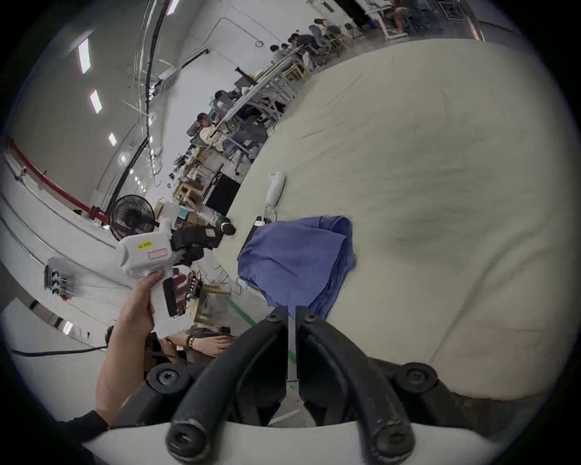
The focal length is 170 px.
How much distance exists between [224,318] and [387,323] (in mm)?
1464

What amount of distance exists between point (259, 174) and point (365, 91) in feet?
1.808

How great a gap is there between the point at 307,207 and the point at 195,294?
1096mm

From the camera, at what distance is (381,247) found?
0.257 meters

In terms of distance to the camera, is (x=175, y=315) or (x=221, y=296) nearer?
(x=175, y=315)

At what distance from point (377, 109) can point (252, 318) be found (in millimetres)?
1336

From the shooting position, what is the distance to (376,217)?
28.3cm

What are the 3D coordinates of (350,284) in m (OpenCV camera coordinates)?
(0.101, 0.086, 0.269)

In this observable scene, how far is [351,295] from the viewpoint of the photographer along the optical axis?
0.260 meters

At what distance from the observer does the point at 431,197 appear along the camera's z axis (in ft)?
0.719

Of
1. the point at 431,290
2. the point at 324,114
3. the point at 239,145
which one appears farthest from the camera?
the point at 239,145

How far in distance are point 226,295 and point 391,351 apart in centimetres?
150.2

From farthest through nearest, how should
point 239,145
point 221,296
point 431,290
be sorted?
1. point 239,145
2. point 221,296
3. point 431,290

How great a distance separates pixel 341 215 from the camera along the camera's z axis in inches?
13.04

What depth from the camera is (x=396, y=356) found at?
168 mm

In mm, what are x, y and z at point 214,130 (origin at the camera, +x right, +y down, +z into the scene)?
(-916, -1229, 1711)

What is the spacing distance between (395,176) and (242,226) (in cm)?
51.1

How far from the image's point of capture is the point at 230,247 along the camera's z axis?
0.623 m

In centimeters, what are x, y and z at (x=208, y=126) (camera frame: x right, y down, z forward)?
(-121.5, -157.4, 205.9)

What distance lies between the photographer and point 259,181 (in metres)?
0.681

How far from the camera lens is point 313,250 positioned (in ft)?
1.078

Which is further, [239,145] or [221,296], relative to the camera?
[239,145]

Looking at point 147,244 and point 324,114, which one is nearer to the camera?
point 147,244
